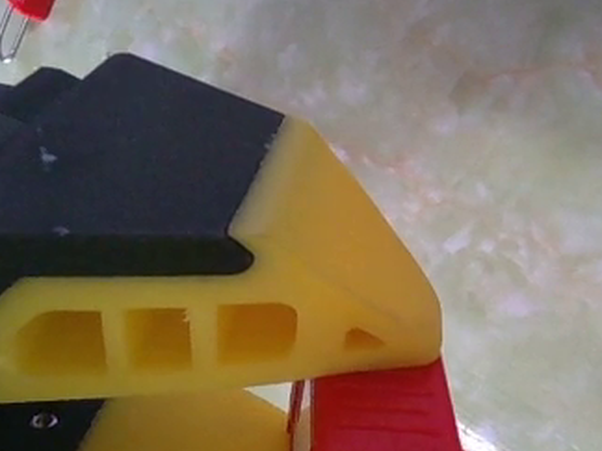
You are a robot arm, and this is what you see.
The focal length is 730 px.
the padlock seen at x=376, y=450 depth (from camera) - 8.7 centimetres
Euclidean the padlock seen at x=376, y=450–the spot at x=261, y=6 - 35.1 centimetres
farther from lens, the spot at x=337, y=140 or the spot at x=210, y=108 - The spot at x=337, y=140
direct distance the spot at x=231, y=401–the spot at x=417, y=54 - 23.3 centimetres
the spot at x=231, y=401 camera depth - 14.4 centimetres
